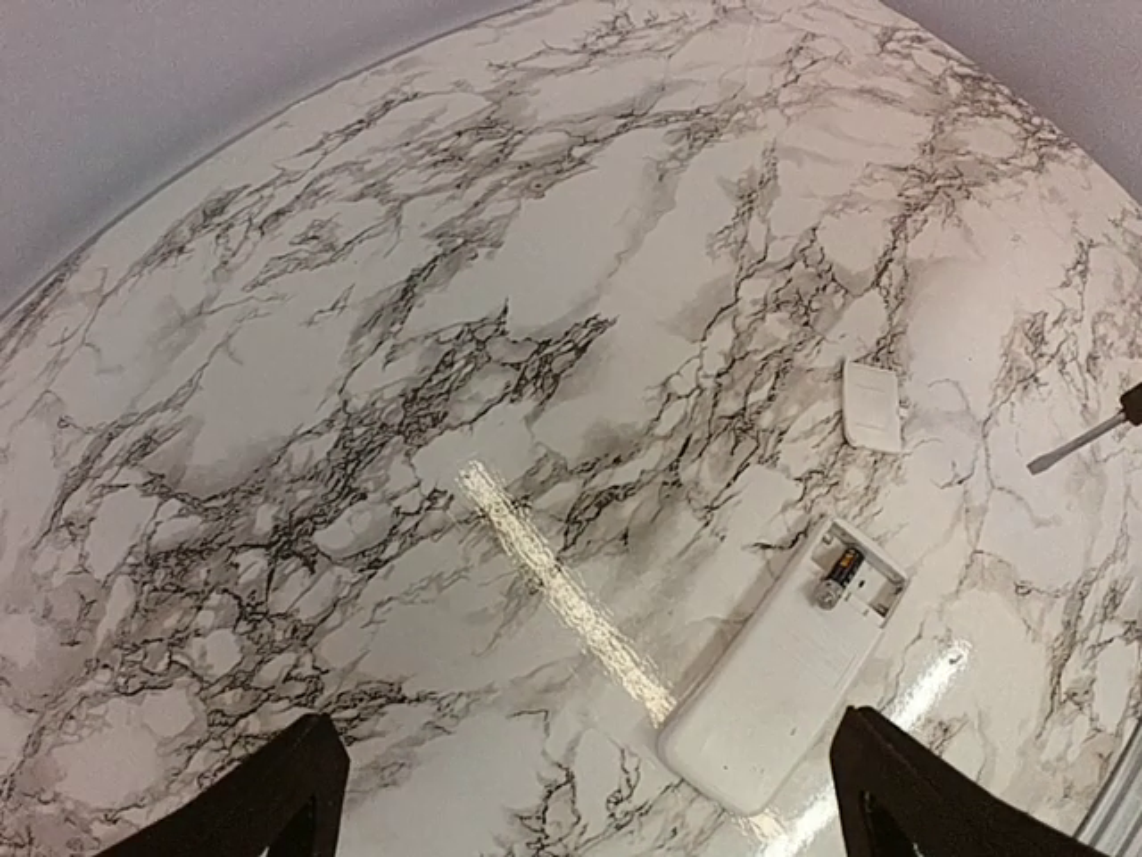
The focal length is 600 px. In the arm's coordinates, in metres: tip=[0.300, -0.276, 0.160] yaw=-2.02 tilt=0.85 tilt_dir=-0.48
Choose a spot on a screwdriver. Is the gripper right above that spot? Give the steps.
Screwdriver: pixel (1064, 450)
Going straight down, the gripper lands at: (576, 724)
Offset right in the image: about 0.295 m
Offset up in the image: about 0.120 m
Image right, in the arm's axes = (cos(yaw), sin(yaw)) = (cos(-2.02), sin(-2.02)) = (-0.434, -0.901)
Image up, in the arm's axes = (-sin(yaw), cos(yaw)) = (0.901, -0.434)
Move = offset right * image right + offset up * image up = 0.295 * (-0.434, -0.901) + 0.120 * (0.901, -0.434) = (-0.020, -0.318) m
New position = tip + move = (0.300, -0.276) + (-0.020, -0.318) = (0.280, -0.594) m
Length of the move = sqrt((-0.020)^2 + (-0.318)^2) = 0.319 m
Lined up (within 0.02 m)? 0.319 >= 0.02, so no
